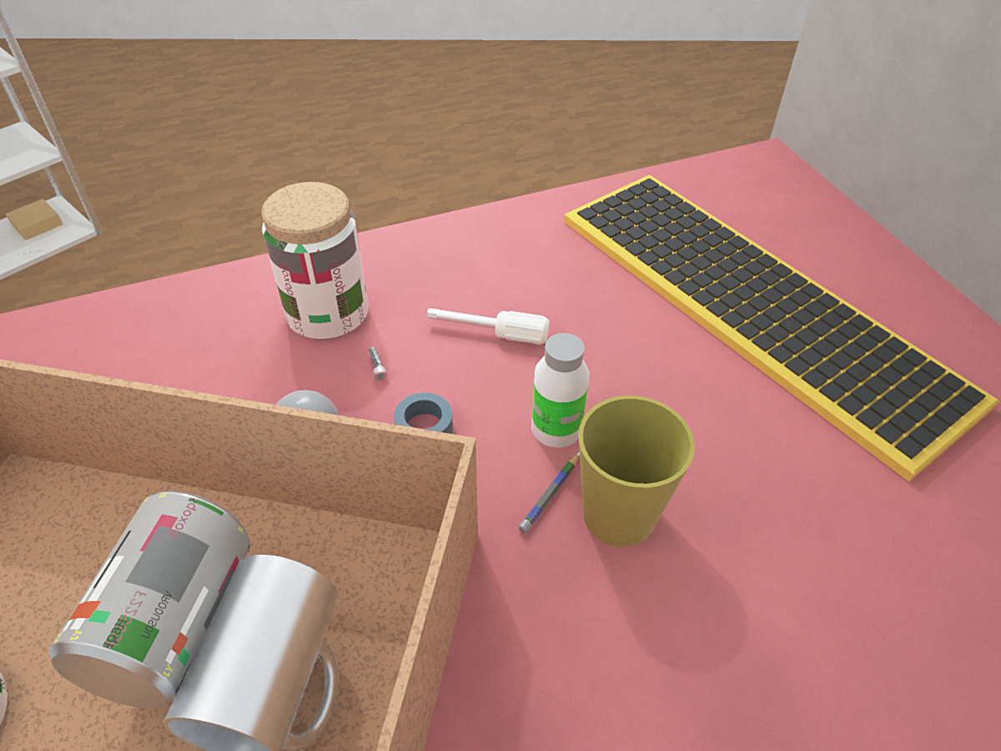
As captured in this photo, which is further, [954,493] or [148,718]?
[954,493]

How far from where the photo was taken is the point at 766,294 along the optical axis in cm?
76.2

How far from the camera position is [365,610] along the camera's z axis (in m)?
0.552

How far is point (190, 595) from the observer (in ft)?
1.493

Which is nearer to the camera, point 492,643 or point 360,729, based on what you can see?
point 360,729

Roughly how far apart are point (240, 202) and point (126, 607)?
6.329 feet

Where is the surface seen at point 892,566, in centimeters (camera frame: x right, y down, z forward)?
(29.4, 14.3, 58.3)

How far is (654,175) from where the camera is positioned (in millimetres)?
930

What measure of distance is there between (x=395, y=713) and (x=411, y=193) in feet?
6.457

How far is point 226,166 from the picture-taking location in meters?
2.305

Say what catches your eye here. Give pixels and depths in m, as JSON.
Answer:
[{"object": "screwdriver", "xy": [503, 325], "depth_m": 0.722}, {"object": "pencil", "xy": [548, 495], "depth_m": 0.614}]

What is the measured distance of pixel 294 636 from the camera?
1.490 feet

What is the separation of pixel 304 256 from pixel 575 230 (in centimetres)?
32.3

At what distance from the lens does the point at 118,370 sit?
70.9 centimetres

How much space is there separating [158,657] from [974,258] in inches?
31.03

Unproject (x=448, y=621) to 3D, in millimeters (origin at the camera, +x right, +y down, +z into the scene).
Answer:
(-34, 162, 513)

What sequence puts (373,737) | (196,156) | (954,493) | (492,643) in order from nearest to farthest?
(373,737) → (492,643) → (954,493) → (196,156)

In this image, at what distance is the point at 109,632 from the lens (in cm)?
42.2
